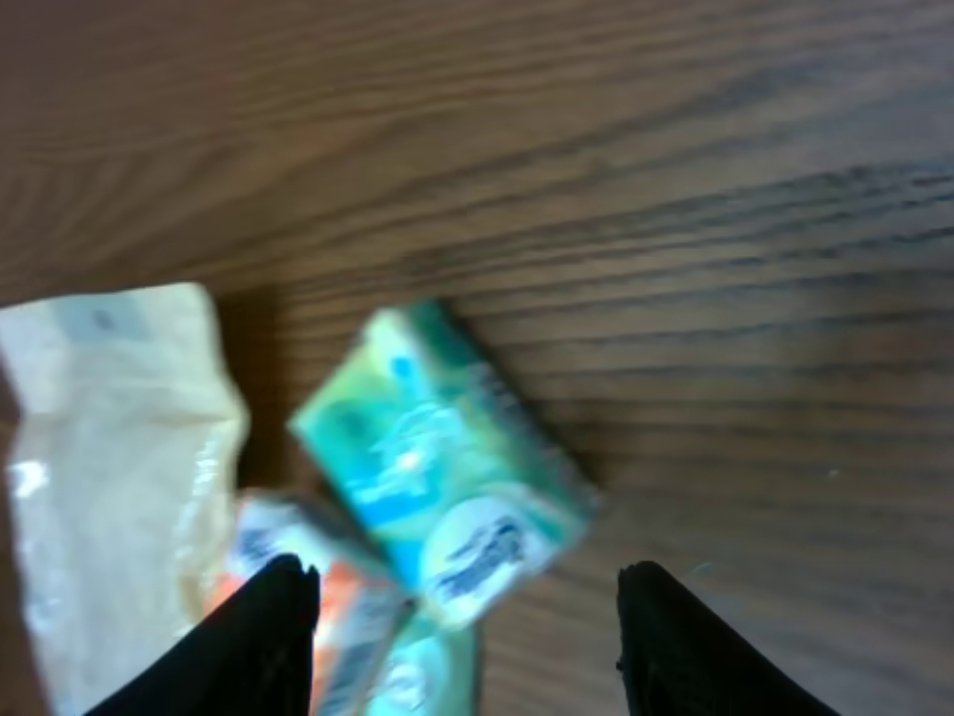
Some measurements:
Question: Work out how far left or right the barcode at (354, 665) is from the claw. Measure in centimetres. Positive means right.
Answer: -3.4

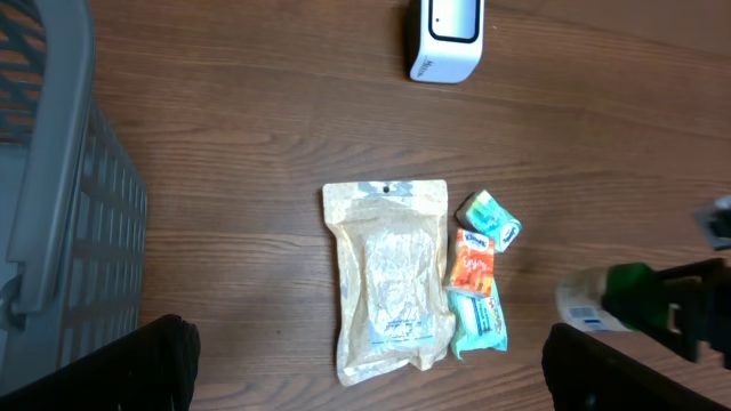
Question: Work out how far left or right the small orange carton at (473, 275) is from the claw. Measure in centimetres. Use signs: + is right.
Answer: 12.5

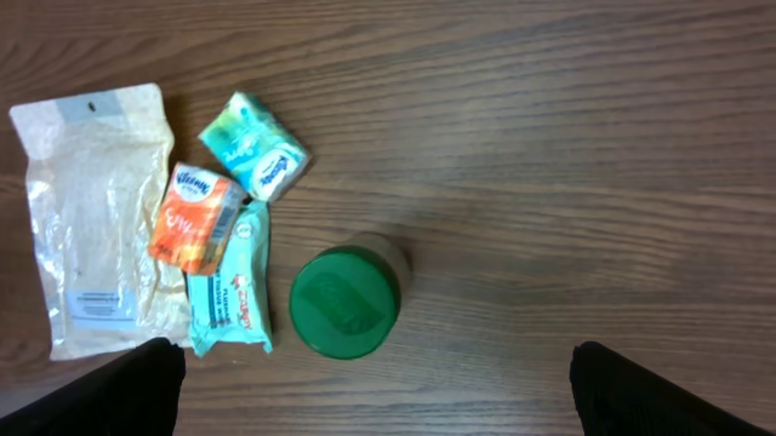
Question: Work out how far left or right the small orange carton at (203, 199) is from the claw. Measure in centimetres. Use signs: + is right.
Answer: -13.4

